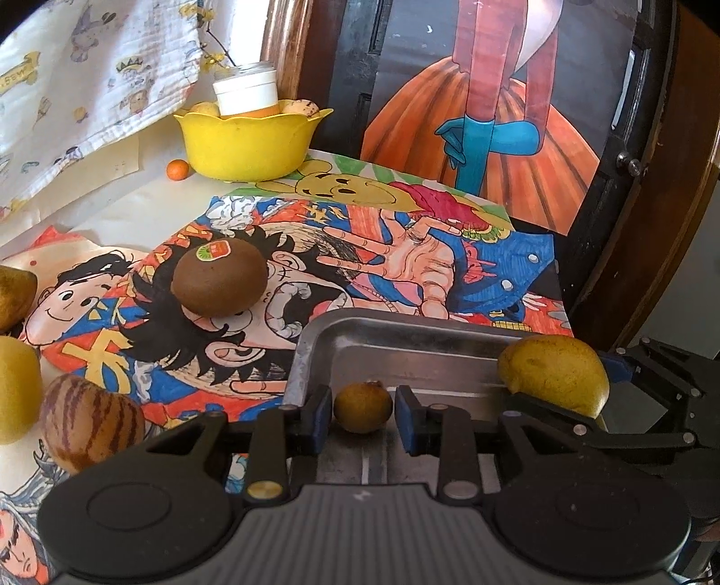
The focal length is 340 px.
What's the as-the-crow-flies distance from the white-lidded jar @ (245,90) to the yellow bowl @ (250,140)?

approximately 0.072m

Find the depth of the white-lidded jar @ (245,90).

approximately 0.325m

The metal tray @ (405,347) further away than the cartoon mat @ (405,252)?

no

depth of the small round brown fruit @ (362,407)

approximately 0.142m

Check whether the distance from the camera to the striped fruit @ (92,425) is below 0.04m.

no

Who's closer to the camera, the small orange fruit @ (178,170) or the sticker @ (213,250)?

the sticker

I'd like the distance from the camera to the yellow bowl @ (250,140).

approximately 0.340m

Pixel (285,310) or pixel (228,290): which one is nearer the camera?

pixel (228,290)

